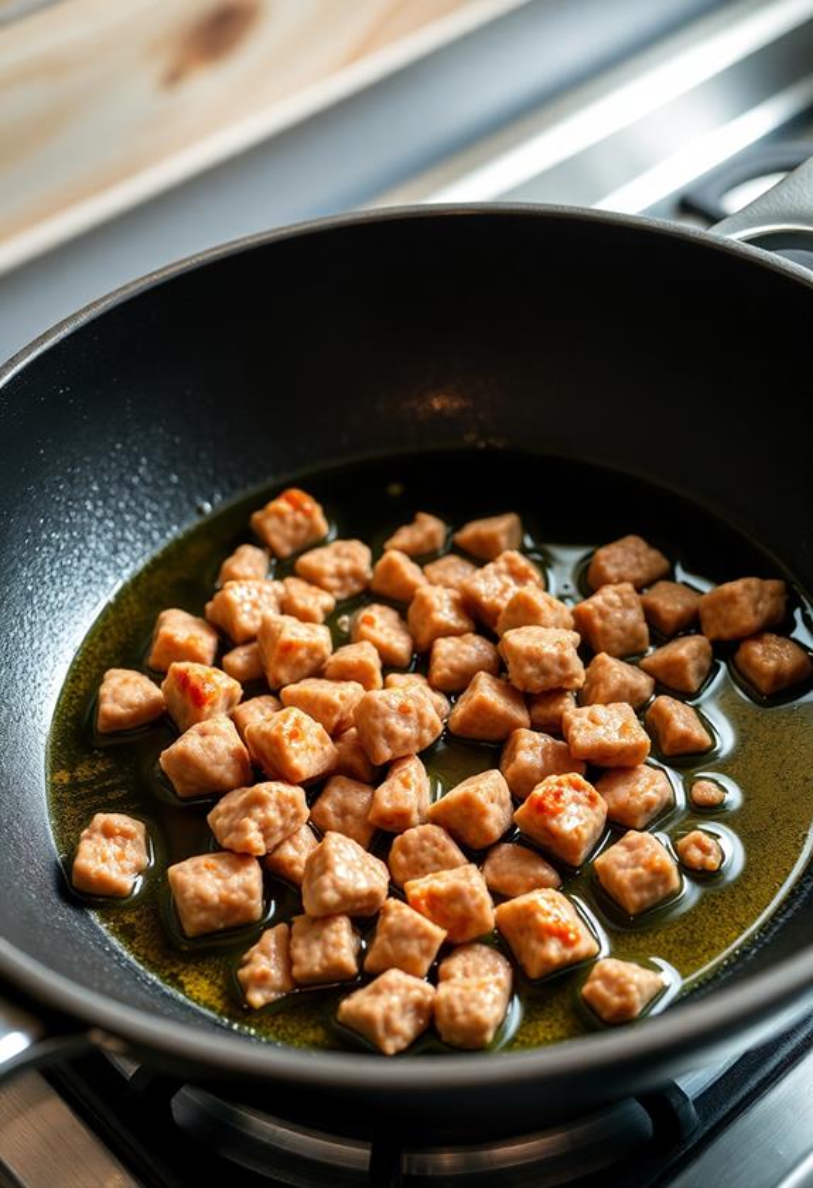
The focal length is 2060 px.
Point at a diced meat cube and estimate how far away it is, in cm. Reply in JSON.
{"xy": [545, 932], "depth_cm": 52.0}
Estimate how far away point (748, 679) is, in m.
0.595
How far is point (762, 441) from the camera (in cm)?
64.4
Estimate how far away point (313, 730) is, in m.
0.570
